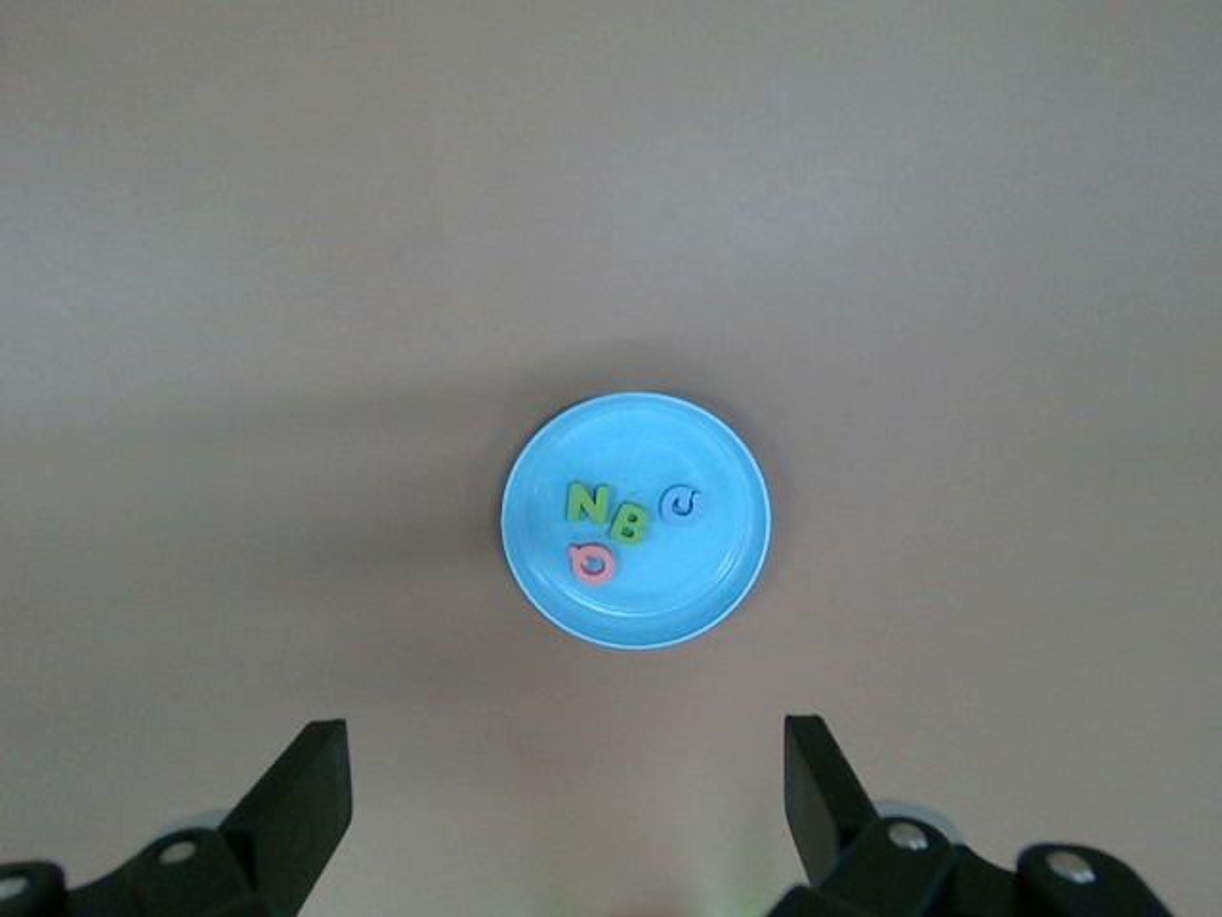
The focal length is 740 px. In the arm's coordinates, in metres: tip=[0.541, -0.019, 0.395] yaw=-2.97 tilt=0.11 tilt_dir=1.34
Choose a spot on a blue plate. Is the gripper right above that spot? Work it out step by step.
Blue plate: at (634, 511)
Spot straight below the gripper: (618, 427)
Error right in the image ≈ 0.012 m
Error up in the image ≈ -0.064 m
Image right, in the arm's axes = (cos(yaw), sin(yaw)) = (cos(-2.97), sin(-2.97)) = (-0.985, -0.171)
Image up, in the arm's axes = (-sin(yaw), cos(yaw)) = (0.171, -0.985)
Move = error right × image right + error up × image up = 0.012 × (-0.985, -0.171) + (-0.064) × (0.171, -0.985) = (-0.023, 0.061) m
Goal = tip + move = (0.541, -0.019) + (-0.023, 0.061) = (0.518, 0.042) m
Distance to move = √((-0.023)² + 0.061²) = 0.065 m
Lined up (within 0.02 m)? 0.065 ≥ 0.02, so no
